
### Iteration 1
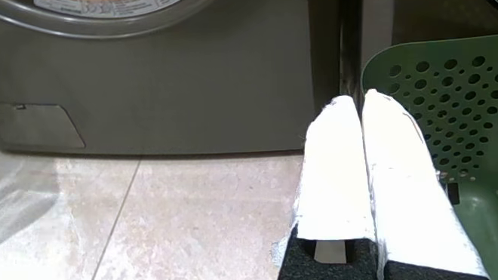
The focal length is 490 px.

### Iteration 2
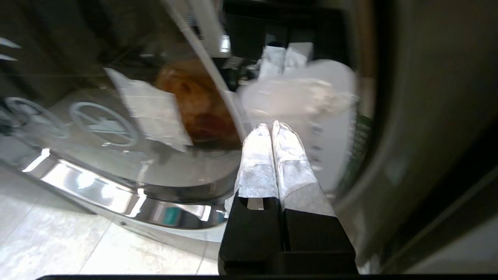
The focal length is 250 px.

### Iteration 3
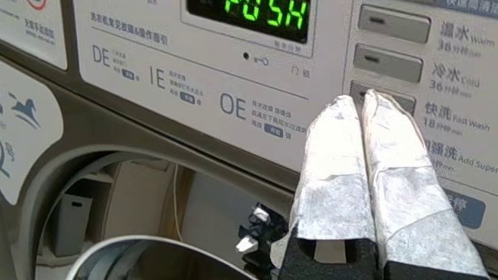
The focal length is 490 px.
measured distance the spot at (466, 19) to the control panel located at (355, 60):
5 cm
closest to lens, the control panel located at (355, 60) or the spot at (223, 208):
the control panel located at (355, 60)
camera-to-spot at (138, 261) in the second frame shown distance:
74 cm
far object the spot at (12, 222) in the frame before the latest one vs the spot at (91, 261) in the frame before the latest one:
the spot at (12, 222) in the frame before the latest one
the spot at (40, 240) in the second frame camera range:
85 cm
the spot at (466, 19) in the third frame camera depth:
16 cm
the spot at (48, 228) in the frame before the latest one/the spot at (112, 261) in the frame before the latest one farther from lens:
the spot at (48, 228) in the frame before the latest one
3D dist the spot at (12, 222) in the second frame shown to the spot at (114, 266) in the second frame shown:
50 cm
